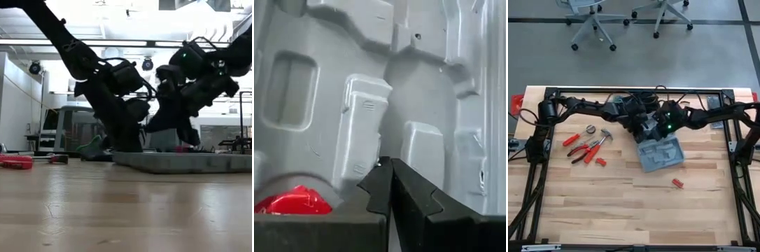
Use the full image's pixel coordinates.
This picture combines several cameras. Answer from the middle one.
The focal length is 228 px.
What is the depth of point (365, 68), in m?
0.111
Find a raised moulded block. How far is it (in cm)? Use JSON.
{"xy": [360, 133], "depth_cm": 9.7}
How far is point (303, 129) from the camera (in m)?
0.097
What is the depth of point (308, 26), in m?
0.103
